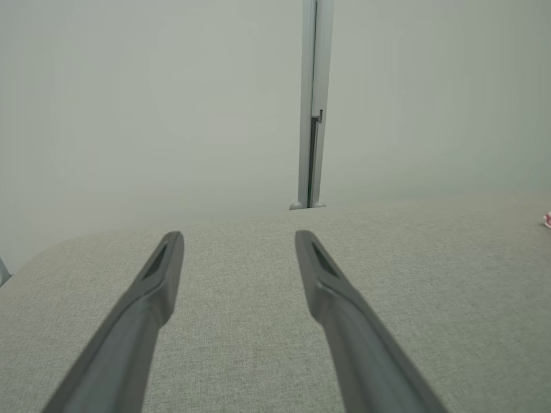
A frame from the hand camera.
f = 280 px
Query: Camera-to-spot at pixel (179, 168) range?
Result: The spot at pixel (179, 168) sits about 30.6 inches away.
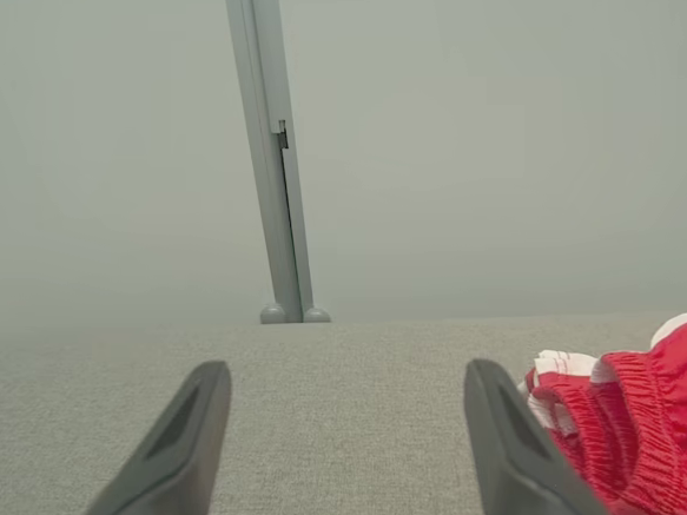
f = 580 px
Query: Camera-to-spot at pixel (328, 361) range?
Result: The spot at pixel (328, 361) sits about 17.9 inches away.
